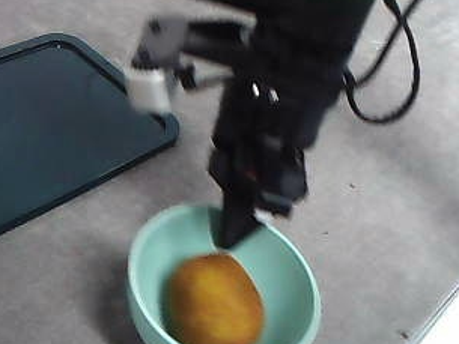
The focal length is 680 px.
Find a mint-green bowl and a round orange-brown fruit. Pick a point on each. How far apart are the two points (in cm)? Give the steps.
Mint-green bowl: pixel (176, 236), depth ≈ 44.4 cm
Round orange-brown fruit: pixel (217, 314), depth ≈ 41.7 cm
Offset in the image plane ≈ 5.6 cm
Depth offset = 44.4 - 41.7 = 2.7 cm
Total distance = sqrt(offset in the image plane^2 + depth offset^2) = sqrt(5.6^2 + 2.7^2) = 6.2 cm
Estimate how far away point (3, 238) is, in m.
0.47
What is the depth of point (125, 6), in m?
0.71
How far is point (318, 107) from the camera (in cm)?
39.9
